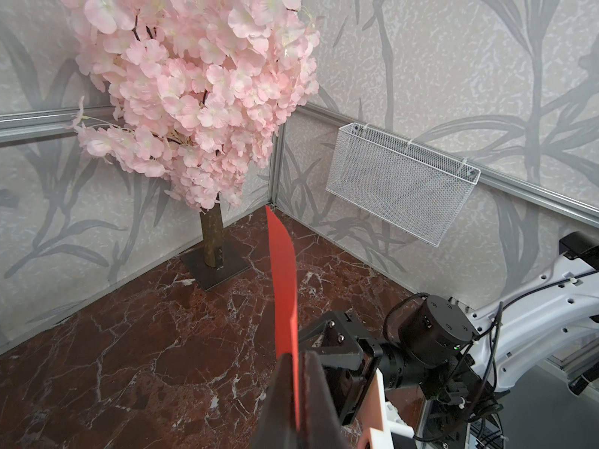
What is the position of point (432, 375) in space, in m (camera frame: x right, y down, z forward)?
(0.173, 0.184, 0.330)

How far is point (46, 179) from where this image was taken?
460 mm

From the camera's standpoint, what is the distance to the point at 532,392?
23.58 inches

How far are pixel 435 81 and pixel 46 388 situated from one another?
3.295 ft

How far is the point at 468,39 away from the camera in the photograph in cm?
54.3

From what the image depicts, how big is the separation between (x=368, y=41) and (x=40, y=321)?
0.992 meters

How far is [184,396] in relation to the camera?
48.4 cm

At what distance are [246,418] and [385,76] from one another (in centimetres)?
80.1

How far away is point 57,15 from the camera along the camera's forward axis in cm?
37.9

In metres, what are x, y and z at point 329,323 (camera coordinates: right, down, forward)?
(0.035, 0.107, 0.292)

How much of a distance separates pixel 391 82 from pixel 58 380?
949 millimetres

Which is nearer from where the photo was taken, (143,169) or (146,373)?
(143,169)

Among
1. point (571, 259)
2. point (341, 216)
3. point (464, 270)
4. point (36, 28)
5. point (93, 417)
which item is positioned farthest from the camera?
point (341, 216)

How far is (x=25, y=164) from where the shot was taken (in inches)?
16.85

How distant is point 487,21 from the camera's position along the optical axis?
0.516 metres

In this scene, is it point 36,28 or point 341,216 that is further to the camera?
point 341,216

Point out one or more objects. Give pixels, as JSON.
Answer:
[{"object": "sheet", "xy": [285, 280]}]

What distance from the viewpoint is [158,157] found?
397 mm
